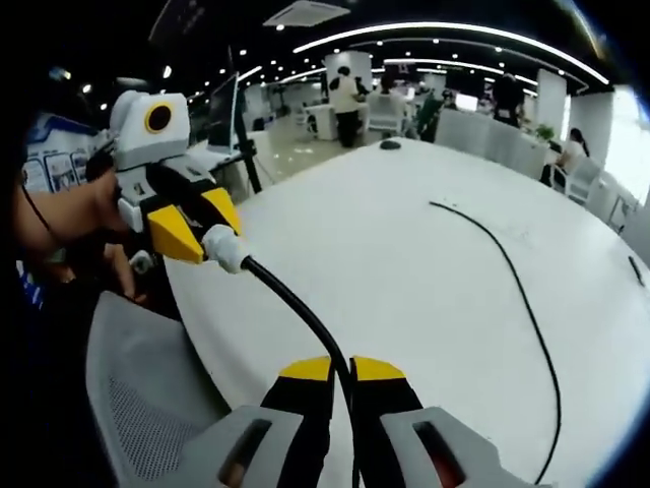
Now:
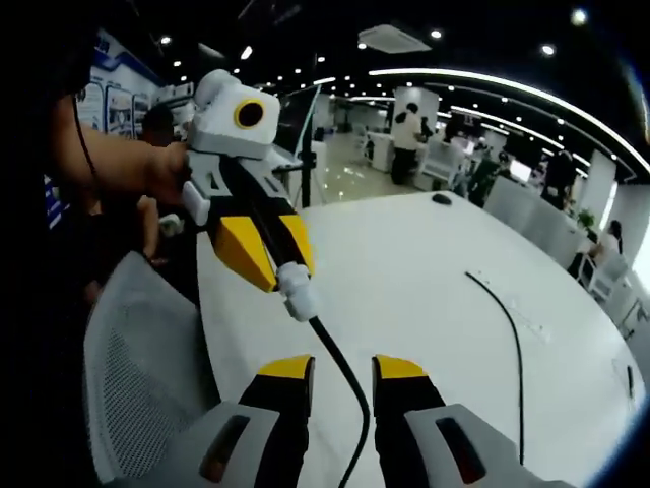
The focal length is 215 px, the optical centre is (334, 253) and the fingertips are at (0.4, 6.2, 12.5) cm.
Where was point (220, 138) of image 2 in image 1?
[140, 150]
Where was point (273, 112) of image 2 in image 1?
[180, 108]
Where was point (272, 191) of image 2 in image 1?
[194, 176]
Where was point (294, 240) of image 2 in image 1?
[216, 209]
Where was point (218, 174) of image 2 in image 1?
[145, 181]
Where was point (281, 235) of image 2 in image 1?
[204, 208]
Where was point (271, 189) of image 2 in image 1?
[193, 175]
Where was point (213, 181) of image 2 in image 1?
[141, 189]
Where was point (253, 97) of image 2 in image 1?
[158, 101]
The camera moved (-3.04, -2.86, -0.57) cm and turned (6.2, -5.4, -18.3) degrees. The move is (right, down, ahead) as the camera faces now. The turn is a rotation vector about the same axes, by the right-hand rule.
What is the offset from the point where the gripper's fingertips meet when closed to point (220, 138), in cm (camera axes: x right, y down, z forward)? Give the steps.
Match in image 1: (140, 150)
Lens distortion: too large to triangulate
Estimated depth ≈ 13.7 cm
Right of the camera ≈ -9.1 cm
Down from the camera ≈ -9.2 cm
Offset = (right, down, depth) - fingertips = (-9.1, -9.2, 13.7) - (0.4, 6.2, 12.5) = (-9.5, -15.4, 1.2) cm
Between the fingers? no
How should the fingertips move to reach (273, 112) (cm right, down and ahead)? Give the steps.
Match in image 1: (180, 108)
Lens distortion: too large to triangulate
Estimated depth ≈ 15.5 cm
Right of the camera ≈ -5.4 cm
Down from the camera ≈ -12.5 cm
Offset = (right, down, depth) - fingertips = (-5.4, -12.5, 15.5) - (0.4, 6.2, 12.5) = (-5.8, -18.7, 3.0) cm
Between the fingers? no
